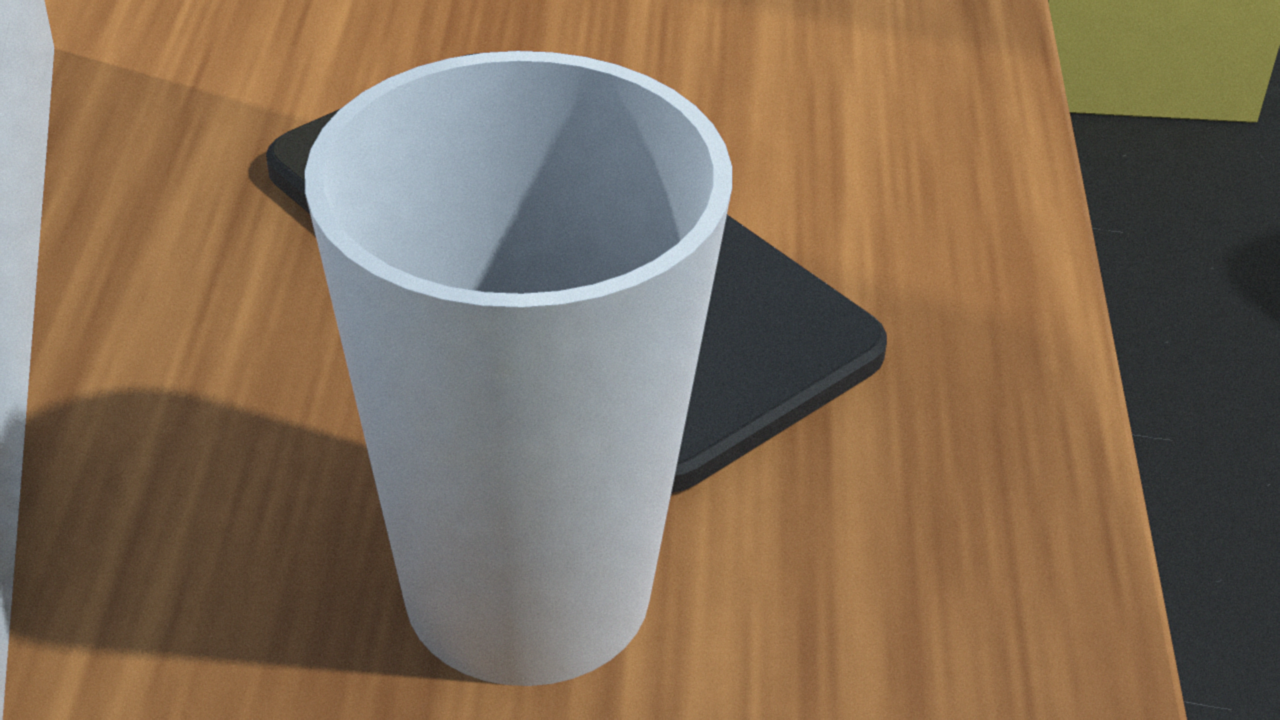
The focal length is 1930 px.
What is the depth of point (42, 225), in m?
0.46
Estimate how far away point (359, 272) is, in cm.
29.5
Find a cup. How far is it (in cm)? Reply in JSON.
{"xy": [530, 386], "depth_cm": 30.0}
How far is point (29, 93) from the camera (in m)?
0.47
